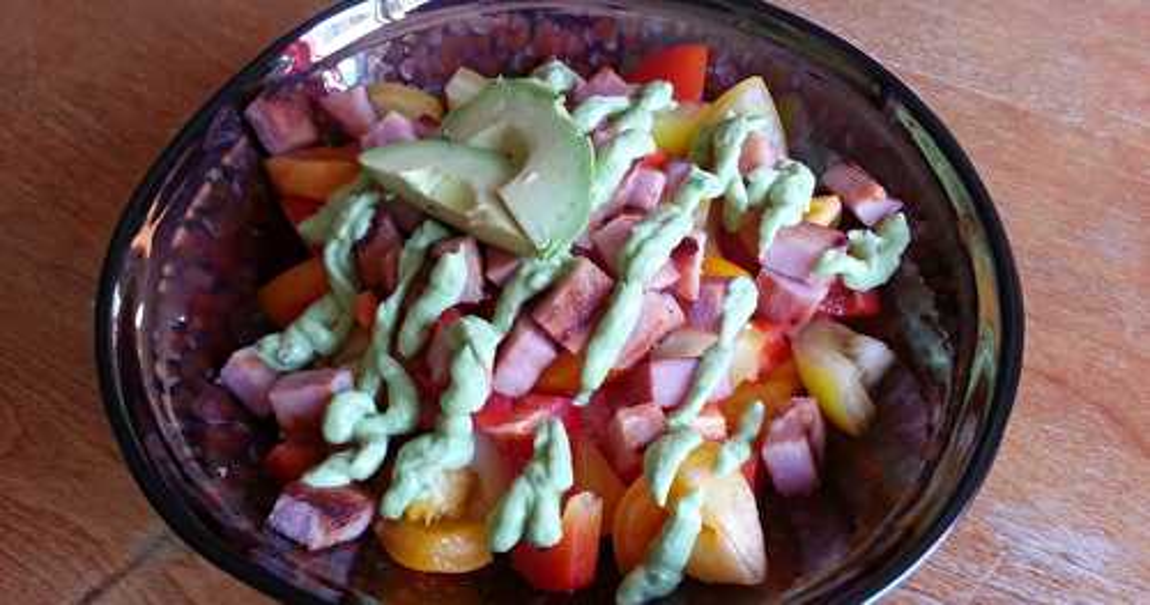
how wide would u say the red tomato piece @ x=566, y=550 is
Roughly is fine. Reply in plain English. Measured across, the red tomato piece @ x=566, y=550 comes to 25 millimeters.
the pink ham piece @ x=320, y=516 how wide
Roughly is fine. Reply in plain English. The breadth of the pink ham piece @ x=320, y=516 is about 14 millimeters.
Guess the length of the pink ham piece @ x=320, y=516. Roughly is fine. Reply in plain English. In real life, the pink ham piece @ x=320, y=516 is about 24 millimeters long.
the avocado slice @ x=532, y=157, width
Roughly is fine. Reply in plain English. The estimated width of the avocado slice @ x=532, y=157 is 24 millimeters.
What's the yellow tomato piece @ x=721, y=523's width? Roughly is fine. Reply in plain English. Side to side, the width of the yellow tomato piece @ x=721, y=523 is about 33 millimeters.
